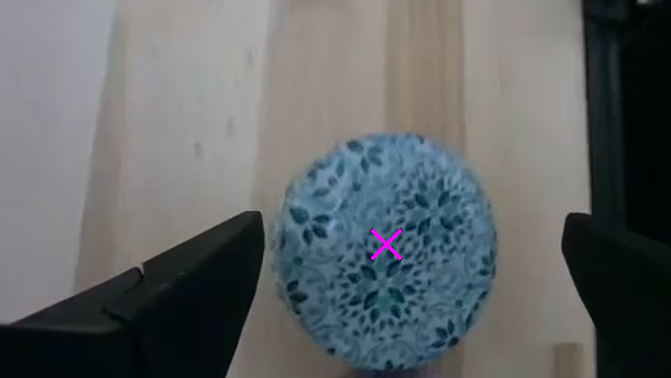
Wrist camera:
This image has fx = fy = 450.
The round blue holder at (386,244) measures 5.8 centimetres across.
